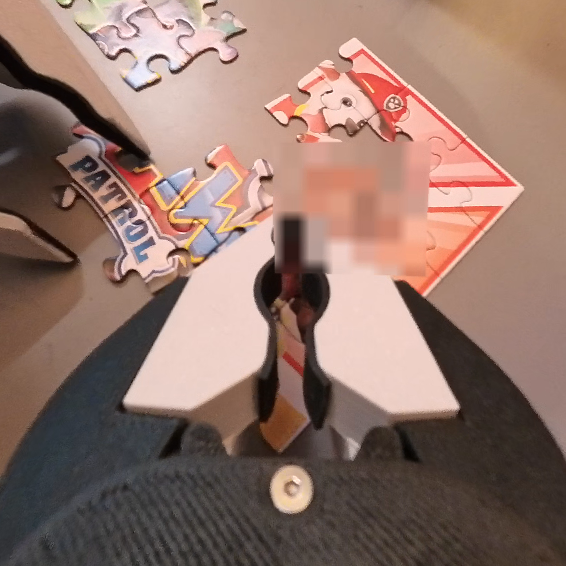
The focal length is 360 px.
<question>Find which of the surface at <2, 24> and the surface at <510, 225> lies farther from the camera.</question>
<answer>surface at <510, 225></answer>
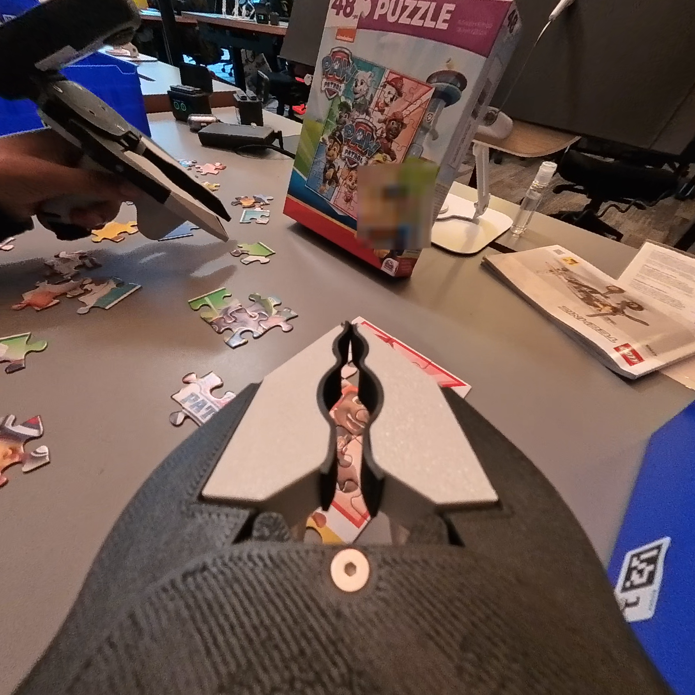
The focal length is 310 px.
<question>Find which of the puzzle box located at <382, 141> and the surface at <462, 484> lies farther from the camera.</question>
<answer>puzzle box located at <382, 141></answer>
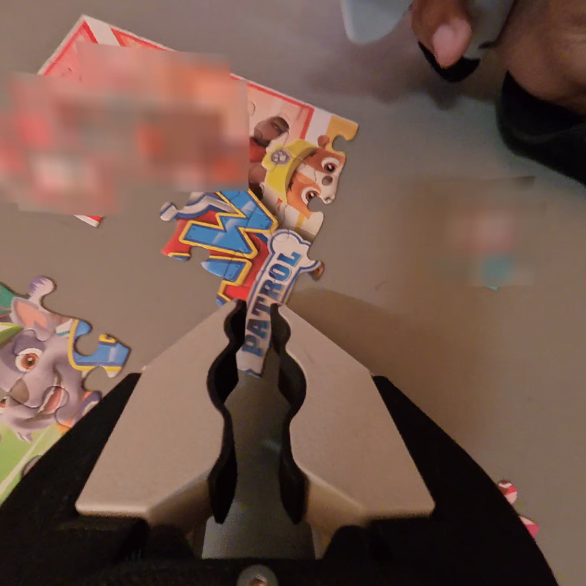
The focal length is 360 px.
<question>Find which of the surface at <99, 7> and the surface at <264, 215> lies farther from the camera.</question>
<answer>surface at <99, 7></answer>
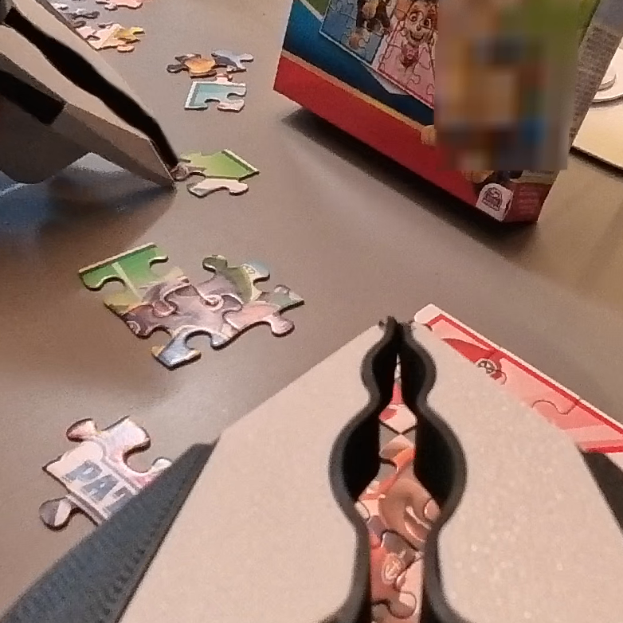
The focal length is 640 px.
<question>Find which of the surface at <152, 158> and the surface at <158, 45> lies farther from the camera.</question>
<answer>surface at <158, 45></answer>
